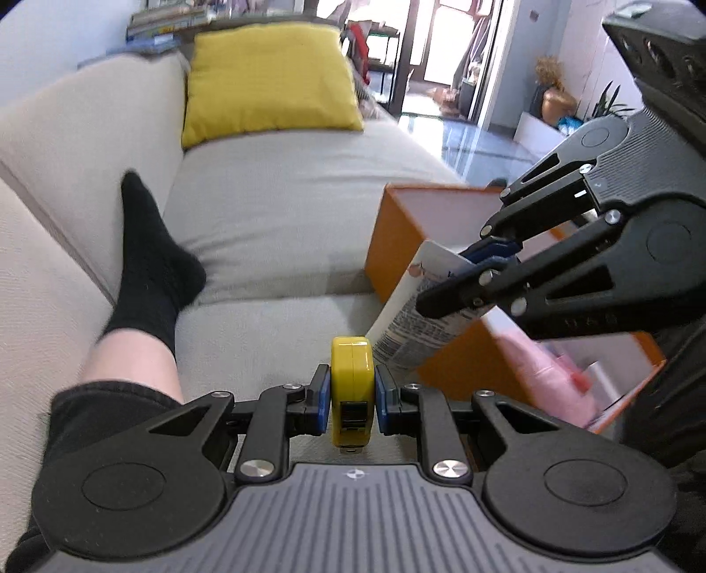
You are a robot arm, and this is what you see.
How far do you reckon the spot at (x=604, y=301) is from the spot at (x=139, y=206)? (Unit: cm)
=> It comes to 44.7 cm.
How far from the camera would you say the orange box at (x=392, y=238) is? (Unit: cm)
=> Estimated at 32.4 cm.
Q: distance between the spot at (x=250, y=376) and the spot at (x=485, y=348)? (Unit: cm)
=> About 21.1 cm.
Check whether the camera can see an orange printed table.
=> no
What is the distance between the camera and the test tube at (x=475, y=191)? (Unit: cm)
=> There isn't a test tube in this view.
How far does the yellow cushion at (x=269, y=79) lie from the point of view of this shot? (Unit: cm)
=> It's roughly 66.5 cm from the lens.
